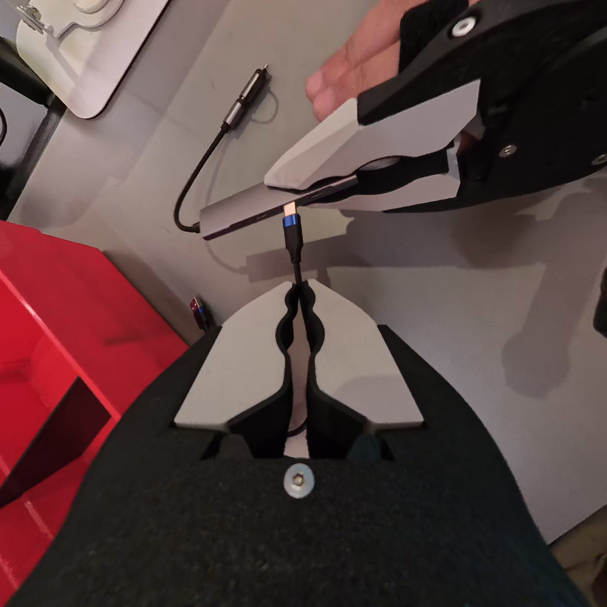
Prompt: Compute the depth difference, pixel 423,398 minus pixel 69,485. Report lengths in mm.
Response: -185

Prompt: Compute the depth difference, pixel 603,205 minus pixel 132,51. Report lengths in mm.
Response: -88

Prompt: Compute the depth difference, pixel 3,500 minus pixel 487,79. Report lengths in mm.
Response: 130

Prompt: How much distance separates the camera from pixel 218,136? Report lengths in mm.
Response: 222

